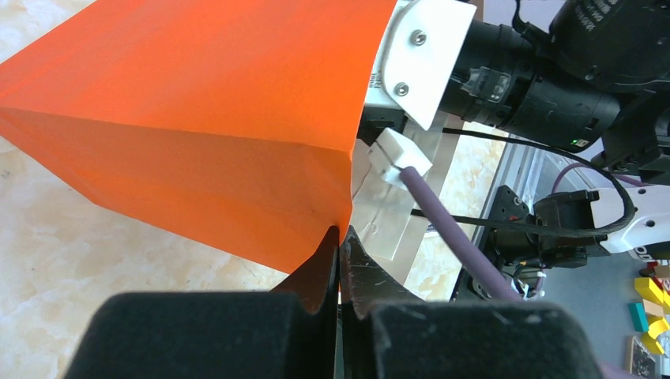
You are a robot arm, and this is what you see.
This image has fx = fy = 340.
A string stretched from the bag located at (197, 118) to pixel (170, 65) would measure 1.5 inches.
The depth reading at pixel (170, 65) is 5.6 inches.
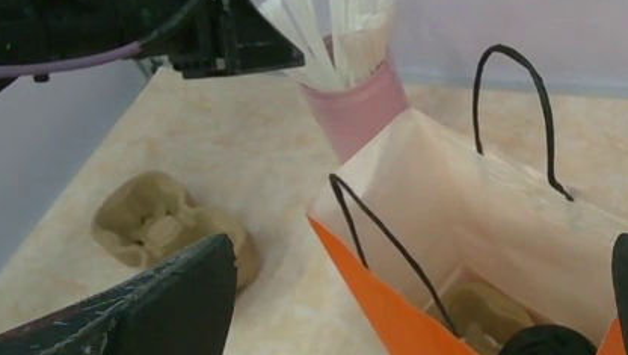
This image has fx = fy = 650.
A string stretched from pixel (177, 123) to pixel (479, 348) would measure 23.1 inches.
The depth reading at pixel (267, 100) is 38.0 inches.
